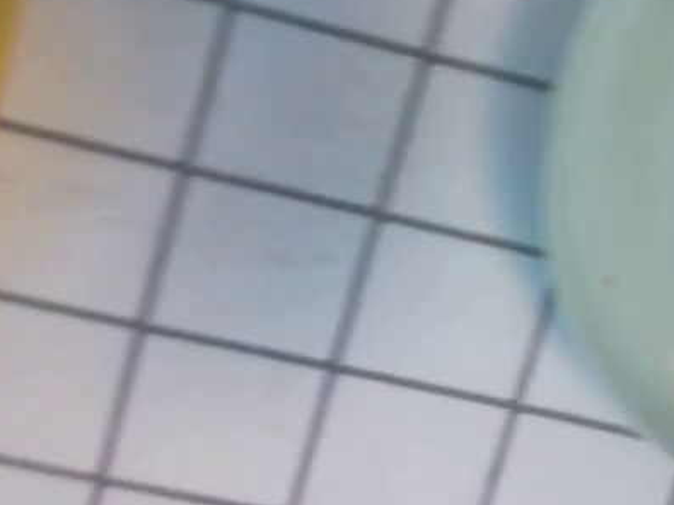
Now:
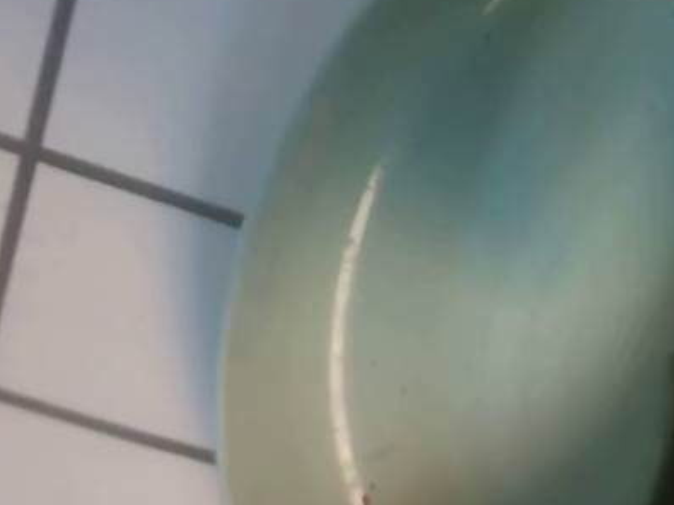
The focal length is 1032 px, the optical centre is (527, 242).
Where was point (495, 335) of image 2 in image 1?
out of view
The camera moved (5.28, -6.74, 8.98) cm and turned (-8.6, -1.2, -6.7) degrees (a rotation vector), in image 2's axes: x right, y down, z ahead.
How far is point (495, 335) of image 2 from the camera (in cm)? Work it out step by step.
Same point in image 1: out of view, so can't triangulate
Estimated depth ~ 15.8 cm
